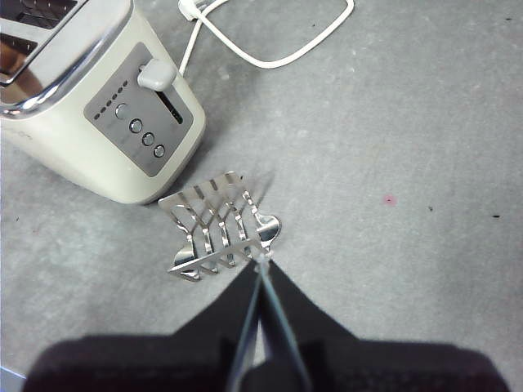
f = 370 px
What horizontal-and-vertical displacement aligns the gripper with the toaster @ (73, 122)?

The gripper is lined up with the toaster @ (73, 122) once it moves 15.3 centimetres left and 1.9 centimetres up.

From the wrist camera view, how far is the button @ (159, 151) from the fingertips?

From the fingertips, the distance to the button @ (159, 151) comes to 27.6 centimetres.

Should the jaws be shifted right to match up with the rack @ (221, 224)? Yes or no?

no

Is the gripper going to be short of the rack @ (221, 224) even after moving 14 centimetres in the direction it points? Yes or no?

yes

how far do the fingers have to go forward to get to the toaster @ (73, 122)

Looking down the gripper's axis, the fingertips are behind the toaster @ (73, 122) by 18.0 centimetres.

